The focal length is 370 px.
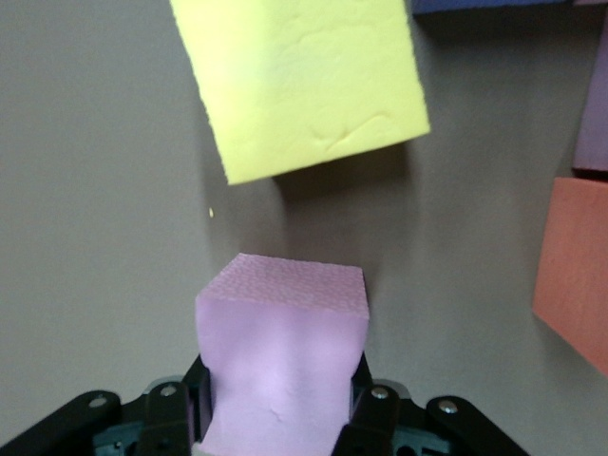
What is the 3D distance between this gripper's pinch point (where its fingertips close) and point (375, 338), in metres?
0.049

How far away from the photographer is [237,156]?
0.109 m

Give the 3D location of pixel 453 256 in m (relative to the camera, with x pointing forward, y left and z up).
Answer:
(0.169, -0.067, -0.011)

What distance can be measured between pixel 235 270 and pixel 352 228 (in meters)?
0.057

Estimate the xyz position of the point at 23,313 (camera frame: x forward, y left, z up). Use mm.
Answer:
(202, 157, -45)

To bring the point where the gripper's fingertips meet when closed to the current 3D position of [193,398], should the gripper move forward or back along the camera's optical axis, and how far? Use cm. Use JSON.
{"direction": "back", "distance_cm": 4.3}

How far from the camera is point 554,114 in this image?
15.0cm

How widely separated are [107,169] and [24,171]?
45 millimetres

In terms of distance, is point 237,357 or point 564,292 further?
point 564,292

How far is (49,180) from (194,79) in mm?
91

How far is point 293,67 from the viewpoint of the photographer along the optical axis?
0.102m

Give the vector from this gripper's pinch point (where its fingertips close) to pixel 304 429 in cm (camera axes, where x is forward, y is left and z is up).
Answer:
(-3.7, -0.9, -0.7)

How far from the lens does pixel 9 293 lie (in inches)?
7.86

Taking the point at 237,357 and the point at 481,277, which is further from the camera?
the point at 481,277

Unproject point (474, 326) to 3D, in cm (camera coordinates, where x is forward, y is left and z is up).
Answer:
(17.6, -8.1, -4.5)

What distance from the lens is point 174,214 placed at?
17.8 cm

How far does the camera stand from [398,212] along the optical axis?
0.167 metres

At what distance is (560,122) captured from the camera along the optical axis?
5.94 inches

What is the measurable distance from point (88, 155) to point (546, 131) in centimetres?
20.7

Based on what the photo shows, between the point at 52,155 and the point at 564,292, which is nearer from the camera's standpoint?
the point at 564,292

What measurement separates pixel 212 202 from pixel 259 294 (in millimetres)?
66

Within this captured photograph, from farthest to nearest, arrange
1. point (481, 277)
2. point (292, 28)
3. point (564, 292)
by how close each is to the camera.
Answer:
point (481, 277)
point (564, 292)
point (292, 28)

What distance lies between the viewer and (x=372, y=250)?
0.172m

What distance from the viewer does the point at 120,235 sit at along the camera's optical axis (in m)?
0.184

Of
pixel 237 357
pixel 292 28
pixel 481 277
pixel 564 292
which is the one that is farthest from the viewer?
pixel 481 277

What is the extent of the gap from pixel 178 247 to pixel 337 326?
0.327 ft

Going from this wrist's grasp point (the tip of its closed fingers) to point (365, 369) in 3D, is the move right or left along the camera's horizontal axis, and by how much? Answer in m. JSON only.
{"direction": "right", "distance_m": 0.031}
